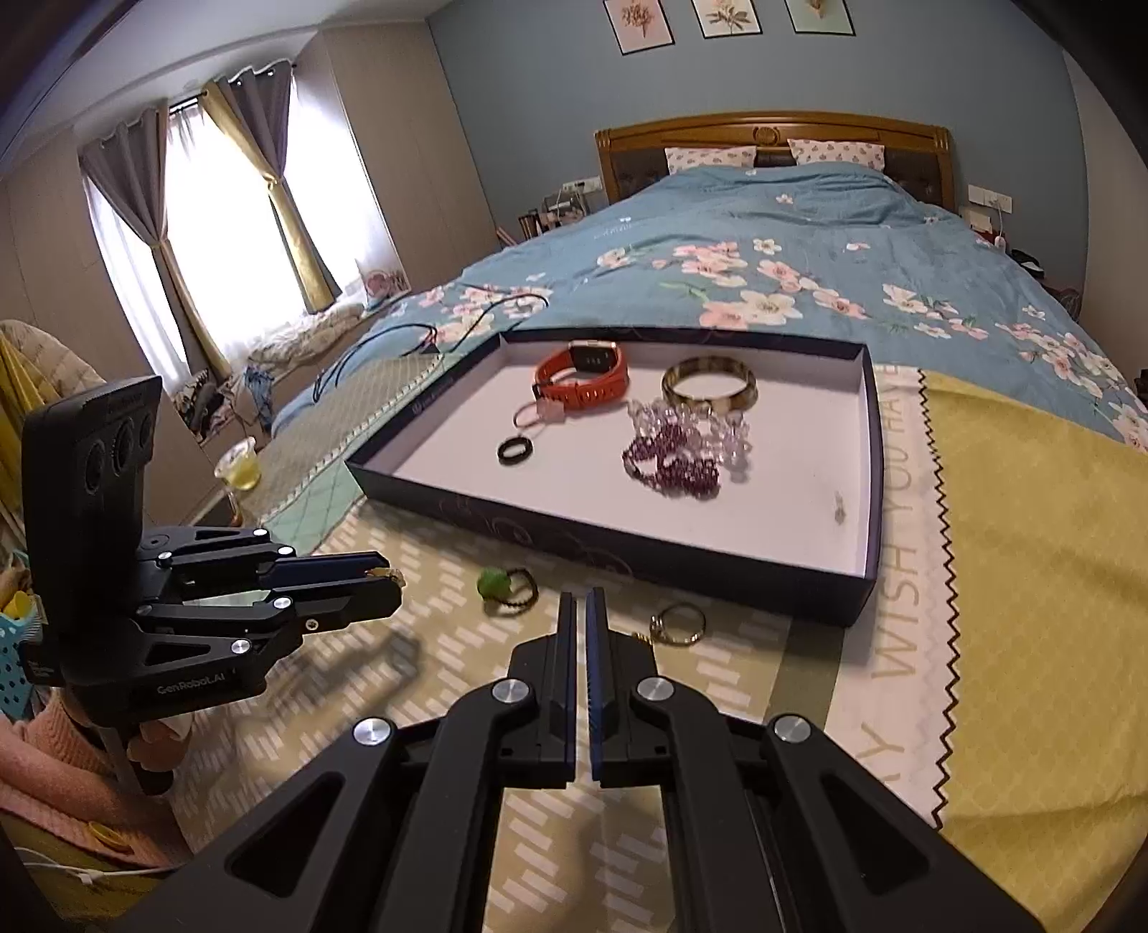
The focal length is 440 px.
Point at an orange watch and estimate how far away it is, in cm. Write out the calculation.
Pixel: (603, 357)
Endpoints: (534, 384), (626, 365)
Apparent size = sqrt((626 - 534)^2 + (384 - 365)^2) = 94 px
Actual size: about 6.4 cm
Distance from the camera = focal length * actual size / apparent size = 440 * 6.4 / 94 = 30.0 cm
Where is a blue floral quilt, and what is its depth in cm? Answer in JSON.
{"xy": [819, 250], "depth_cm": 72.5}
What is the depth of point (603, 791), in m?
0.123
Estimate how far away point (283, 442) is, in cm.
41.3
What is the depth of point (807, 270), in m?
0.639
